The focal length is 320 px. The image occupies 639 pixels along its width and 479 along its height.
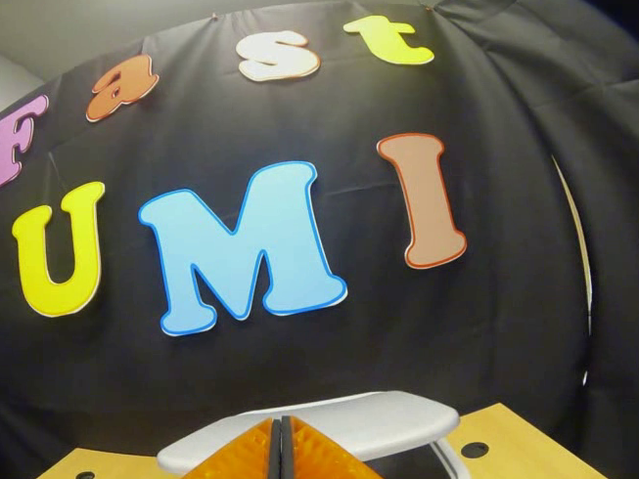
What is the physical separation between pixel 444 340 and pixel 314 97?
2.122 feet

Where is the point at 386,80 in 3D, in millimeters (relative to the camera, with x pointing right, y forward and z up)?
(165, 640, 429)

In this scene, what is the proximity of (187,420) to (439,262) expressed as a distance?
64.3 cm

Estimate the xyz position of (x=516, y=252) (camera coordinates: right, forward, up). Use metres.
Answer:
(0.447, 0.610, -0.013)

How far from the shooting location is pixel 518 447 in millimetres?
381

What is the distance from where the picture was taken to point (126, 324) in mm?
509

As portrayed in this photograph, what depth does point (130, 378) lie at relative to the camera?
494 millimetres

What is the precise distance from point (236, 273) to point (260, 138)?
0.305 meters

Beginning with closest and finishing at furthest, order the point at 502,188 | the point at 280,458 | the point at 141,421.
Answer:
1. the point at 280,458
2. the point at 141,421
3. the point at 502,188

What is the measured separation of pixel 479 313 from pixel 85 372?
89.1cm

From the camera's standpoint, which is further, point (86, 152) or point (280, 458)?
point (86, 152)

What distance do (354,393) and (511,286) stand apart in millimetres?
438

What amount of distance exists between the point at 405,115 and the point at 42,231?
861 millimetres

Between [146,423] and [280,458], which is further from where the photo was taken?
[146,423]

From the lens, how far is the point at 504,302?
2.013 feet

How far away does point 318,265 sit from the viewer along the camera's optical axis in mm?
537

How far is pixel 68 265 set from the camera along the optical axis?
1.660 feet

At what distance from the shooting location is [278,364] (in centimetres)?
52.8

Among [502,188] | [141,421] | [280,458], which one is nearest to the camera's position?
[280,458]

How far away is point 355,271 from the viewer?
56.2cm

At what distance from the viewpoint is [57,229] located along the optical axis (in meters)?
0.518

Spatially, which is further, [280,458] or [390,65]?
[390,65]

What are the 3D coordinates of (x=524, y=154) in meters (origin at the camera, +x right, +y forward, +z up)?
(0.481, 0.598, 0.245)
